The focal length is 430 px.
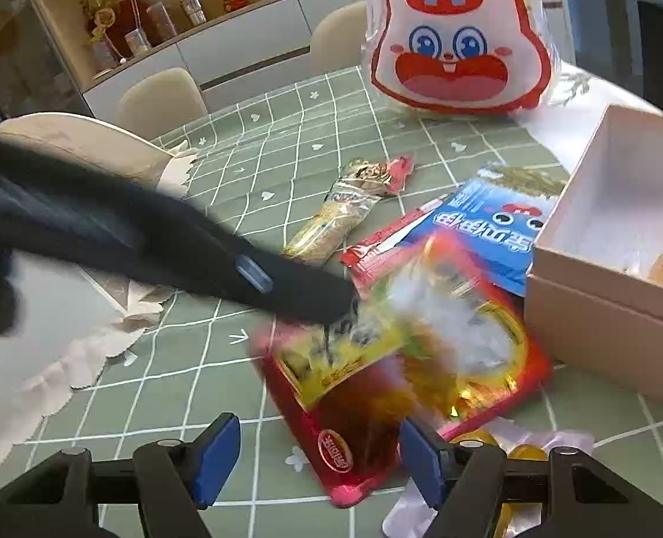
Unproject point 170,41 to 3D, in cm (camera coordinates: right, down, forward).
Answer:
(-52.7, -78.9, 125.8)

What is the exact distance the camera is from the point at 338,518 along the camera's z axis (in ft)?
0.568

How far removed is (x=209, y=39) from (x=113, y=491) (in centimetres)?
147.9

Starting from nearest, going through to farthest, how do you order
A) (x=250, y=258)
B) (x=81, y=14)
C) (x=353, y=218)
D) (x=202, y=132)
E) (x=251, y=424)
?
(x=250, y=258), (x=251, y=424), (x=353, y=218), (x=202, y=132), (x=81, y=14)

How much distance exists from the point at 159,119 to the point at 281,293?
45.63 inches

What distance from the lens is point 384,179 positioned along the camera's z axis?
36.2 centimetres

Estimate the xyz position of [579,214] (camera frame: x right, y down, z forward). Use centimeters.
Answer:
(15.0, -3.7, 23.2)

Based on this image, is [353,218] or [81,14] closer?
[353,218]

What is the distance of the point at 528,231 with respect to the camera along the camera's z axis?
241 mm

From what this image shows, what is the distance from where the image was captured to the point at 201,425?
0.772 ft

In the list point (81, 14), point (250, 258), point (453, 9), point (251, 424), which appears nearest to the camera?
point (250, 258)

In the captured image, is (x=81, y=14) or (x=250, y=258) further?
(x=81, y=14)

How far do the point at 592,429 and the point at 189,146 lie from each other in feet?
2.256

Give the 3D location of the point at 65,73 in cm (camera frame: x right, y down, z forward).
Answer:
(-102.1, -80.4, 134.9)

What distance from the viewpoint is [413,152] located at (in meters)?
0.423

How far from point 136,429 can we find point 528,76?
18.42 inches

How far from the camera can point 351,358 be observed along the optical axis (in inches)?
6.62

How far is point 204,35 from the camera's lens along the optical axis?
1.249 meters

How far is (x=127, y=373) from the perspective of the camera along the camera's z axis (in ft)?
0.966

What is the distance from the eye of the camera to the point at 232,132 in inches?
26.37

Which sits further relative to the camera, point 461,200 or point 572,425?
point 461,200

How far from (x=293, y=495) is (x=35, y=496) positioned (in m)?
0.149

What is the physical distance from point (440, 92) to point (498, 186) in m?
0.199
